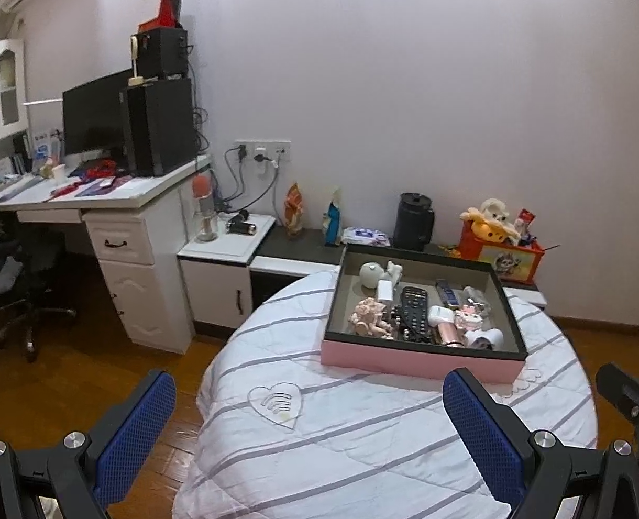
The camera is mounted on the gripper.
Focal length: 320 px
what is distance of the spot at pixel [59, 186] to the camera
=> Close to 1.11 meters.
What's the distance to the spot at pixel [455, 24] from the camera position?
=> It's 0.92 meters away.
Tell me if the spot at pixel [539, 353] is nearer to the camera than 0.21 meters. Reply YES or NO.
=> NO
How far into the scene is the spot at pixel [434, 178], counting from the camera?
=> It's roughly 1.26 meters from the lens.
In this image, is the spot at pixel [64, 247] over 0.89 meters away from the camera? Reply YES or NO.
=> YES
